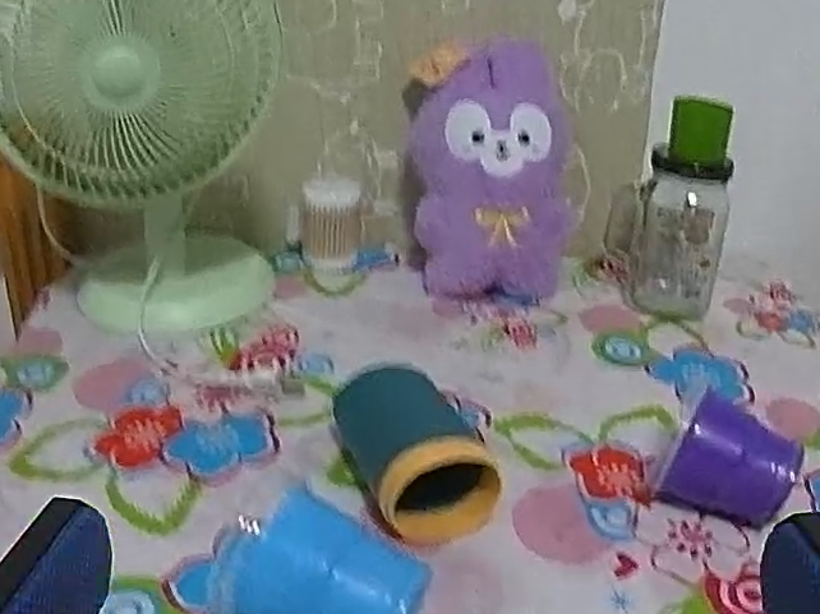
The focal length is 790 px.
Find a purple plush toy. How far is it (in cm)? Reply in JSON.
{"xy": [489, 135], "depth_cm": 66.4}
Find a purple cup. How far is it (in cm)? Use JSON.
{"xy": [731, 464], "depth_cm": 41.1}
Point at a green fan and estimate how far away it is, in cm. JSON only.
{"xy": [128, 32], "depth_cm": 46.5}
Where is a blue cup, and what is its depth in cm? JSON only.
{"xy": [305, 573], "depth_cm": 31.5}
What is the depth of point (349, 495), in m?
0.442
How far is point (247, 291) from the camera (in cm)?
65.1
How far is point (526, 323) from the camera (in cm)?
65.5
